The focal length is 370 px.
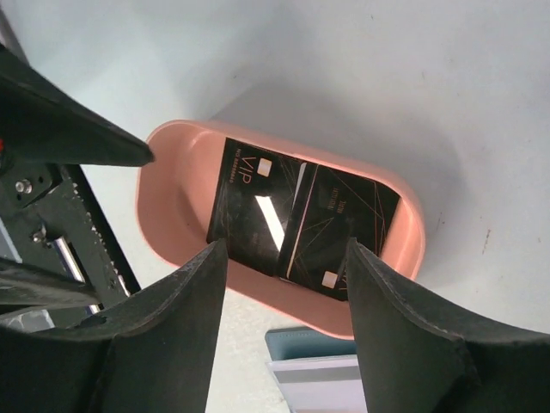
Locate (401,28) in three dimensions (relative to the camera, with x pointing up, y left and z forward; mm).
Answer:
(103, -74, 211)

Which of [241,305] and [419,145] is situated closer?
[419,145]

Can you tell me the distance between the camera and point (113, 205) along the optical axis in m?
0.333

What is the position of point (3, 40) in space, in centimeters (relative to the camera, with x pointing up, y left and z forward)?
(14.7, 24.0, 33.5)

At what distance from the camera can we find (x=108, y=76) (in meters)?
0.304

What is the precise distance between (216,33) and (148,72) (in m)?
0.066

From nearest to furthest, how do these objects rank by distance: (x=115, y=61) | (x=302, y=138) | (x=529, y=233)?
(x=529, y=233), (x=302, y=138), (x=115, y=61)

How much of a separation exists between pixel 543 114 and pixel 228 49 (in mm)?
198

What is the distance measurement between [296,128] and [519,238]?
0.498 feet

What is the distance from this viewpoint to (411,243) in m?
0.223

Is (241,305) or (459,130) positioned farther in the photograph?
(241,305)

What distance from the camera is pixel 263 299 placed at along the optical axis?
0.240m

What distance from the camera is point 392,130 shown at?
8.86 inches

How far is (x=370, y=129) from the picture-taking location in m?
0.230

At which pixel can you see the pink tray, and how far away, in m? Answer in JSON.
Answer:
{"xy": [154, 198], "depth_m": 0.272}

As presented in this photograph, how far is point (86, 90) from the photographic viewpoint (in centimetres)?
31.7

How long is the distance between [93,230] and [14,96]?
199 millimetres

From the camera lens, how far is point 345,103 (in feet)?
0.765
